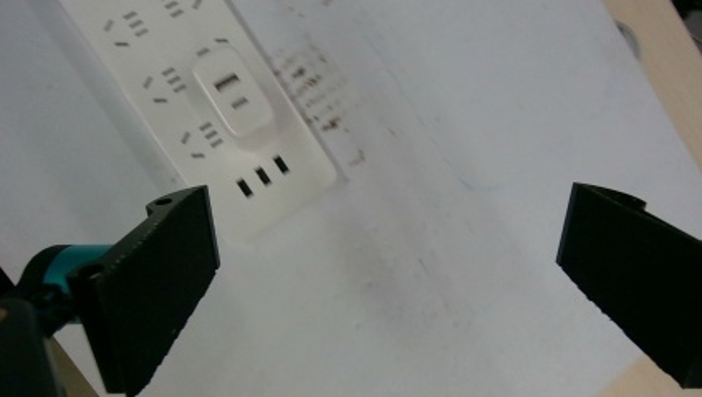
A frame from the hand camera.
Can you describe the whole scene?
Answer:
A white power strip with a small white adapter plugged into it lies on a white surface marked with brownish smudges. Two black gripper jaws come in from the left and right sides, with nothing held between them. Some light wood-coloured surface shows at the corners.
what is distance of the strip at (156,91) to the camera
Answer:
226 millimeters
Answer this for the image: pixel (651,129) closer to the camera than the charger at (230,100)? Reply YES or NO.
Answer:
NO
More than 500 millimeters between the camera and pixel (426,344)? Reply YES or NO.
Answer:
NO
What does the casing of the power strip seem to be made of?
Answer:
It seems to be made of smooth white plastic.
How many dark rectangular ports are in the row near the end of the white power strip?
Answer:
Three ports.
